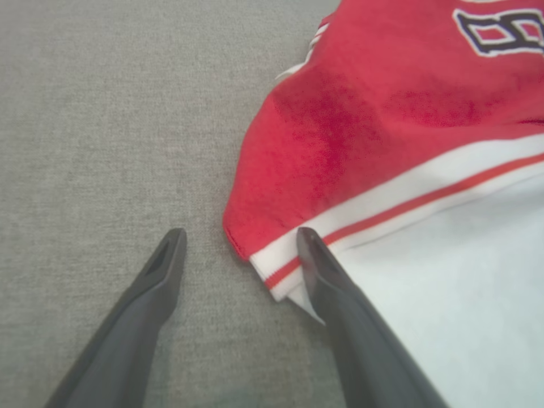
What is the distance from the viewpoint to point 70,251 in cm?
9.3

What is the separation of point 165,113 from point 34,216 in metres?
0.075

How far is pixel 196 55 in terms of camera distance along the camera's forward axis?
17.4 centimetres

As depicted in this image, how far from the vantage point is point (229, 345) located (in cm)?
9.0

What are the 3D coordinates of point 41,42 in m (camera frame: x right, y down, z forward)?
(-0.140, -0.100, 0.157)

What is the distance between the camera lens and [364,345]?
63mm

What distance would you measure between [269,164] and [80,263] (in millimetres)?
78

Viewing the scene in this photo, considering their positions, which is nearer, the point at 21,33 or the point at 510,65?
the point at 510,65

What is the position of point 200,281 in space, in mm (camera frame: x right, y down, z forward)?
(-26, 28, 98)

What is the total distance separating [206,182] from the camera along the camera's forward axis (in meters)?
0.120

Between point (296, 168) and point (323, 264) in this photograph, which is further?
point (296, 168)

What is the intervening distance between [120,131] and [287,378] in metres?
0.125

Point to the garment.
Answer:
(394, 113)

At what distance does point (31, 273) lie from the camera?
86 mm

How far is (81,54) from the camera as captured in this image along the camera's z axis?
155mm

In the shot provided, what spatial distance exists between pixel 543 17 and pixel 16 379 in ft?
0.892

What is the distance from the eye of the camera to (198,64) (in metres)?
0.168

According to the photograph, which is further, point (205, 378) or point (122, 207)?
point (122, 207)
